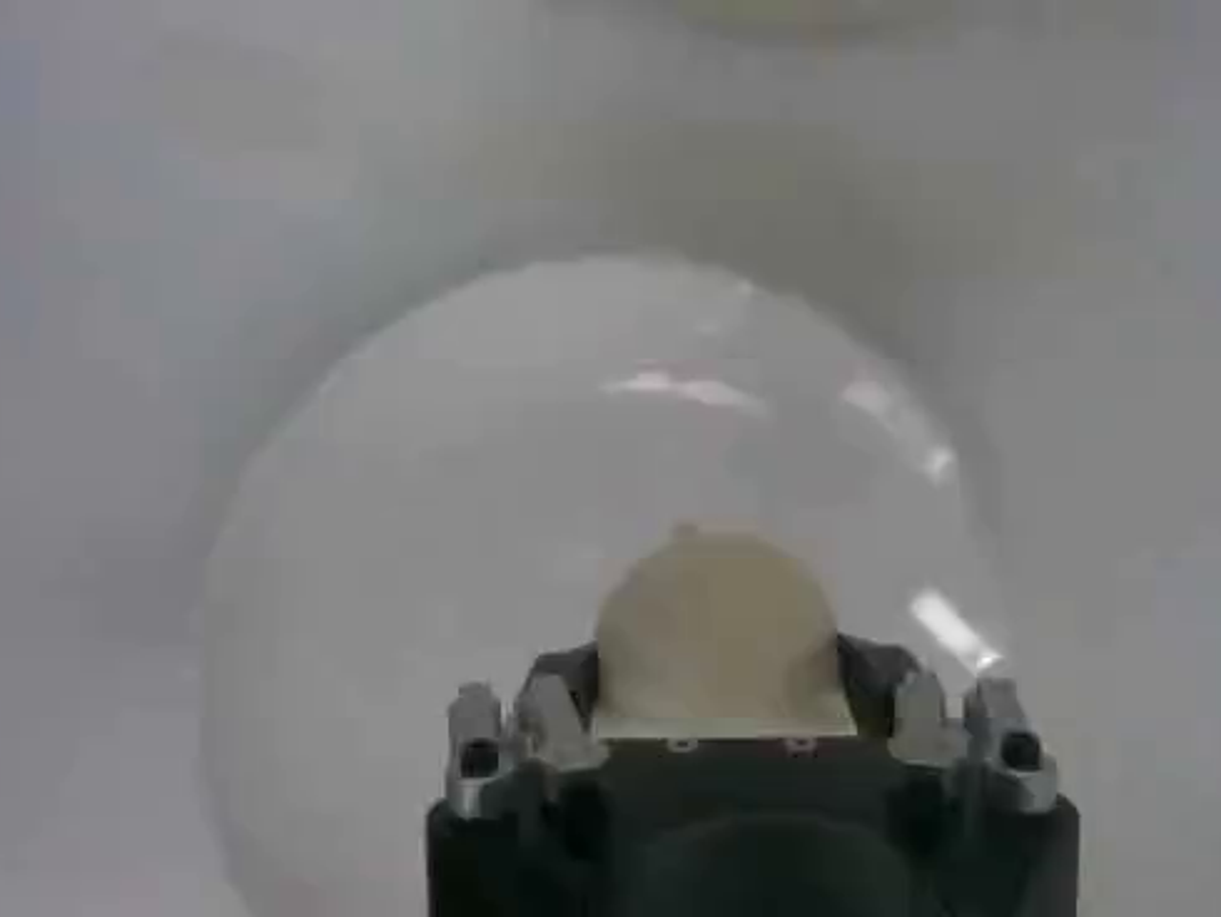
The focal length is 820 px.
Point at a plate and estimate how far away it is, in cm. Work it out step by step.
Position in the image: (380, 549)
Endpoints: (208, 698), (913, 401)
Size in the image = √((913 − 208)² + (698 − 401)²) = 765 px
Actual size ≈ 28.6 cm
Distance = focal length × actual size ÷ size in the image = 820 × 28.6 ÷ 765 = 30.7 cm
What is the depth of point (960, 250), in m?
0.365
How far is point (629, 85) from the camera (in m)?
0.329
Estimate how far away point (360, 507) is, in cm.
29.6
